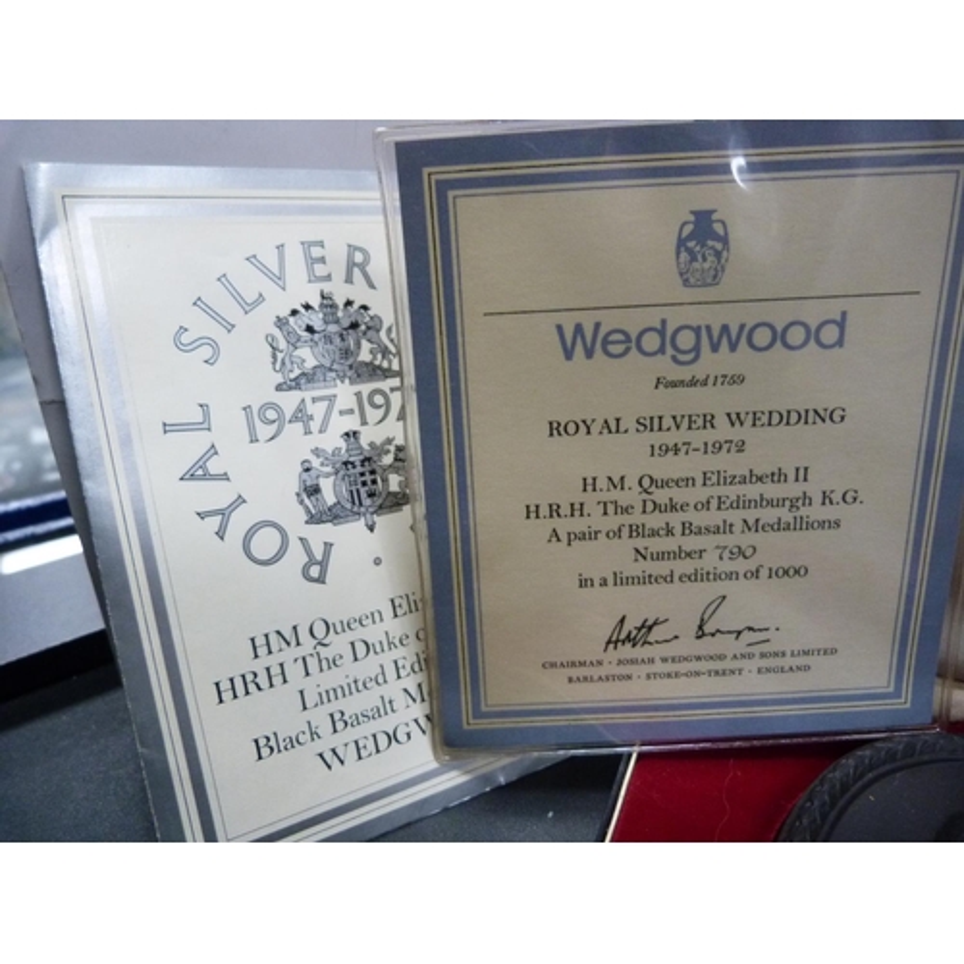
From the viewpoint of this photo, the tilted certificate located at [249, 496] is 9.2 in away.
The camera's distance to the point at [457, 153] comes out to 8.1 in.
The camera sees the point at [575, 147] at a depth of 8.0 in.
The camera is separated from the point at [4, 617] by 12.2 in.
